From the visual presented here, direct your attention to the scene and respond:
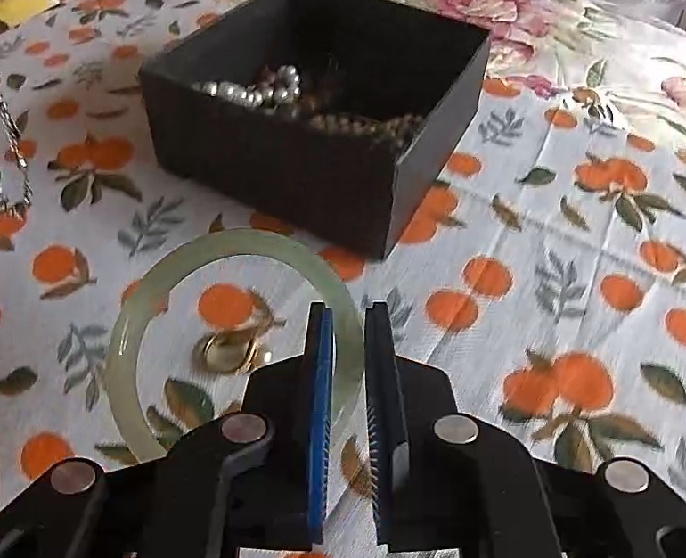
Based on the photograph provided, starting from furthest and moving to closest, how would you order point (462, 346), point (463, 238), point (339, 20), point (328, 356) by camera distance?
point (339, 20) → point (463, 238) → point (462, 346) → point (328, 356)

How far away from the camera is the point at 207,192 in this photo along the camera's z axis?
0.250 meters

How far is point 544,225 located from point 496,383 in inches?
3.53

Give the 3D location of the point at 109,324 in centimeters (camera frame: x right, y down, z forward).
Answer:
(-9.1, 2.0, 20.2)

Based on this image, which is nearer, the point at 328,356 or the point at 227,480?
the point at 227,480

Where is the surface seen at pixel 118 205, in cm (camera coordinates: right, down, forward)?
(-10.6, -3.2, 24.2)

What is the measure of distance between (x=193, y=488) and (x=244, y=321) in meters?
0.139

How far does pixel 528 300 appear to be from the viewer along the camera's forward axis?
0.219m

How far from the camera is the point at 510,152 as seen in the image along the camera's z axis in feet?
0.912

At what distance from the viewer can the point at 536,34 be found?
94.8cm

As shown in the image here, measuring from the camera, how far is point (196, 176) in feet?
0.817

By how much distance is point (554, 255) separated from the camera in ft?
0.768

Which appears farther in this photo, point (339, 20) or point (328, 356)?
point (339, 20)

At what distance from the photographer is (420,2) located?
1.018 meters

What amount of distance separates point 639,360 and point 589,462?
5.2 centimetres

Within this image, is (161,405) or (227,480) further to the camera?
(161,405)

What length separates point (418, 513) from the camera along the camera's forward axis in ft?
0.245

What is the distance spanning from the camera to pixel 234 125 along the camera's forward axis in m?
0.210

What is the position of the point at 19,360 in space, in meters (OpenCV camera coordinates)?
(-0.125, 0.037, 0.187)

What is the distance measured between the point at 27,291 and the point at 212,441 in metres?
0.172

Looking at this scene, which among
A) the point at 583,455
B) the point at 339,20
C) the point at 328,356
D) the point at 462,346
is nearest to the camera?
the point at 328,356

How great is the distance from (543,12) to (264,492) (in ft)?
3.898

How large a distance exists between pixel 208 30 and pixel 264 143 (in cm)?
8.4
